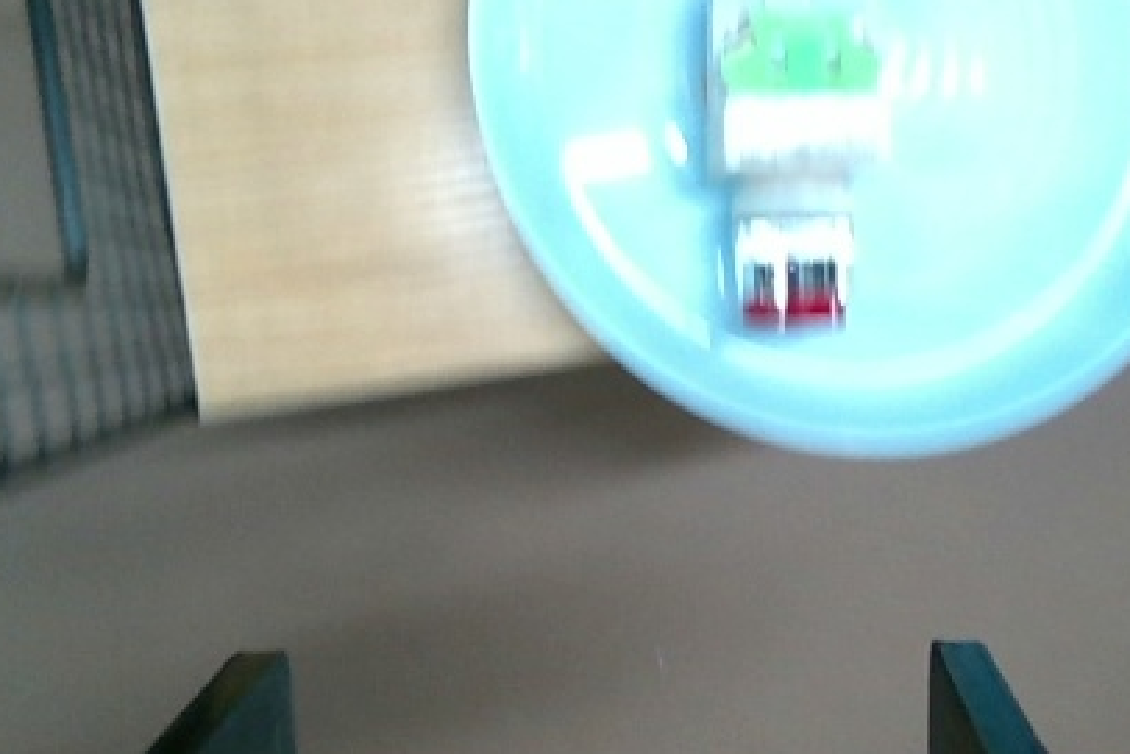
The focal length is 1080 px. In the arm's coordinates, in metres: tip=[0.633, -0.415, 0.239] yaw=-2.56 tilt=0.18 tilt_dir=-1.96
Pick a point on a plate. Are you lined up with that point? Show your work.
Plate: pixel (594, 1)
Spot straight below the gripper: (565, 435)
Gap right in the picture ≈ 0.003 m
Gap up in the picture ≈ 0.123 m
Picture right, in the arm's axes = (cos(yaw), sin(yaw)) = (cos(-2.56), sin(-2.56)) = (-0.836, -0.549)
Picture up, in the arm's axes = (-sin(yaw), cos(yaw)) = (0.549, -0.836)
Move = gap right × picture right + gap up × picture up = 0.003 × (-0.836, -0.549) + 0.123 × (0.549, -0.836) = (0.065, -0.104) m
New position = tip + move = (0.633, -0.415) + (0.065, -0.104) = (0.698, -0.519) m
Length of the move = √(0.065² + (-0.104)²) = 0.123 m
Lined up (within 0.02 m)? 0.123 ≥ 0.02, so no
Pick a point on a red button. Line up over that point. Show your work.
Red button: pixel (797, 290)
Spot straight below the gripper: (565, 435)
Gap right in the picture ≈ 0.045 m
Gap up in the picture ≈ 0.057 m
Picture right, in the arm's axes = (cos(yaw), sin(yaw)) = (cos(-2.56), sin(-2.56)) = (-0.836, -0.549)
Picture up, in the arm's axes = (-sin(yaw), cos(yaw)) = (0.549, -0.836)
Move = gap right × picture right + gap up × picture up = 0.045 × (-0.836, -0.549) + 0.057 × (0.549, -0.836) = (-0.006, -0.072) m
New position = tip + move = (0.633, -0.415) + (-0.006, -0.072) = (0.627, -0.487) m
Length of the move = √((-0.006)² + (-0.072)²) = 0.072 m
Already lined up (within 0.02 m)? 0.072 ≥ 0.02, so no
